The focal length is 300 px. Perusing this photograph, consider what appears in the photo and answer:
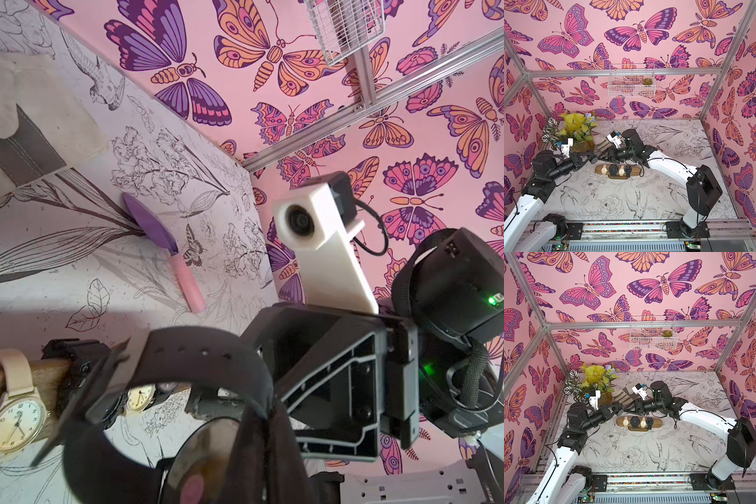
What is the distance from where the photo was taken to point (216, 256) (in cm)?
63.4

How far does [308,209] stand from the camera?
0.540 feet

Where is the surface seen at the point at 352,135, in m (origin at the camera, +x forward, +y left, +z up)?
(0.846, -0.294, 0.318)

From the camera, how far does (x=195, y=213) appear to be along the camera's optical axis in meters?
0.611

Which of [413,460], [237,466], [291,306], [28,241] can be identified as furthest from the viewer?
[413,460]

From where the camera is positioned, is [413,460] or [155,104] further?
[413,460]

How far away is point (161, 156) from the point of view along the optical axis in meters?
0.571

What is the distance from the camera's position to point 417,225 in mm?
740

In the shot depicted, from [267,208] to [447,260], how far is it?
76.6 centimetres

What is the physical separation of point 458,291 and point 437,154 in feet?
2.254

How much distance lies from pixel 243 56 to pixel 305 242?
1.879 feet

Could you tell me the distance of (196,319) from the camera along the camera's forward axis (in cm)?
51.5

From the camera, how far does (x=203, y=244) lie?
0.607 meters

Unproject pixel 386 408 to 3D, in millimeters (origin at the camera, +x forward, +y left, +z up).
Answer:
(160, -74, -81)

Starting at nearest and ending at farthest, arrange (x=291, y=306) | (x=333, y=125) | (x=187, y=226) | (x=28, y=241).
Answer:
(x=291, y=306)
(x=28, y=241)
(x=187, y=226)
(x=333, y=125)

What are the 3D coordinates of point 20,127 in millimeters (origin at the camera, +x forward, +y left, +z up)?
(343, 257, 130)

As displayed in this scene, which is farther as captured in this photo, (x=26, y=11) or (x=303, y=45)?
(x=303, y=45)

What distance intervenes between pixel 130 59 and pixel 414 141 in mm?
690

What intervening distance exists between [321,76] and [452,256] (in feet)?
2.134

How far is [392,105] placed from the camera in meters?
0.799

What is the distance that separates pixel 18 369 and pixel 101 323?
0.537 feet

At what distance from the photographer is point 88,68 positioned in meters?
0.474

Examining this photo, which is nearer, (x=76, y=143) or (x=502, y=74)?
(x=76, y=143)
